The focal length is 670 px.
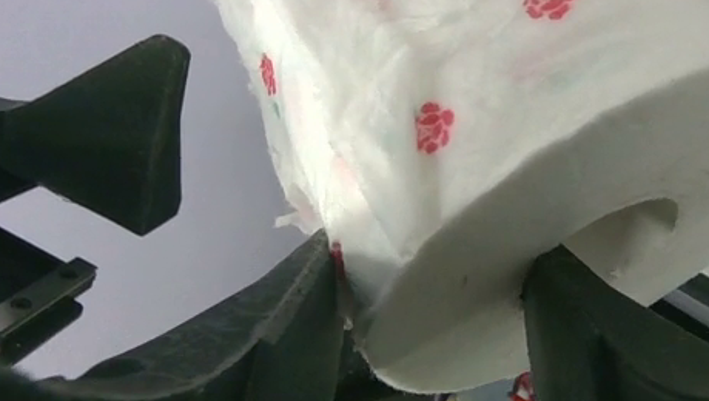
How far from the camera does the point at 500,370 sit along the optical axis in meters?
0.156

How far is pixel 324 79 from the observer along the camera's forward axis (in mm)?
123

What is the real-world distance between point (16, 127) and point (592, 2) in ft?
0.736

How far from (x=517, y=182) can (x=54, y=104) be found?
0.653 feet

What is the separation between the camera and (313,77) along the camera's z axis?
12.6 centimetres

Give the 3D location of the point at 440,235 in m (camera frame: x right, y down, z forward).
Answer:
(0.013, 0.005, 0.103)

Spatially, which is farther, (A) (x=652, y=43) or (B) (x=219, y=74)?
(B) (x=219, y=74)

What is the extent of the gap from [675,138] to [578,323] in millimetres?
35

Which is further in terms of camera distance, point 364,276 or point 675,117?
point 364,276

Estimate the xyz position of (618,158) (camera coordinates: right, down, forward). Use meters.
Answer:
(0.042, -0.007, 0.101)

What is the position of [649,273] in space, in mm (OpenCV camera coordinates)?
(68, 17, 147)

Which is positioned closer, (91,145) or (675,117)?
(675,117)

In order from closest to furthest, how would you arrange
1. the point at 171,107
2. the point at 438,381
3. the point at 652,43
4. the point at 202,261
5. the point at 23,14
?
the point at 652,43, the point at 438,381, the point at 171,107, the point at 23,14, the point at 202,261

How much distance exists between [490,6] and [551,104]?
2.1cm

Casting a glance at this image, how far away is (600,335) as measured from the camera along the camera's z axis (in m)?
0.083

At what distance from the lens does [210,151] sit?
0.603 meters

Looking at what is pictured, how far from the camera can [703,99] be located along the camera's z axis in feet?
0.310

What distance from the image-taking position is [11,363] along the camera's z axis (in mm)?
223

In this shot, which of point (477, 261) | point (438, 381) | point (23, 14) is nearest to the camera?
point (477, 261)

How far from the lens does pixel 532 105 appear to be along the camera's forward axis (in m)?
0.096

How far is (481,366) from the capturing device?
0.489ft

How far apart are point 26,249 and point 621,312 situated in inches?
9.10
